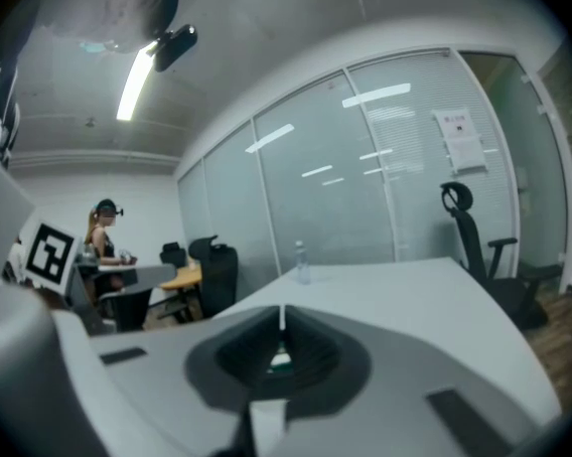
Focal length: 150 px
point column 386, row 130 depth from viewpoint ... 0.90 m
estimated 3D distance, point column 249, row 163 to point column 239, row 289 ... 1.64 m
camera range to point column 197, row 219 ... 2.32 m
which nearer point column 239, row 289 or point column 349, row 240 ... point column 349, row 240
lens-to-point column 151, row 157 distance ... 2.06 m
closer one (point column 249, row 163, point column 196, row 132) ... point column 249, row 163
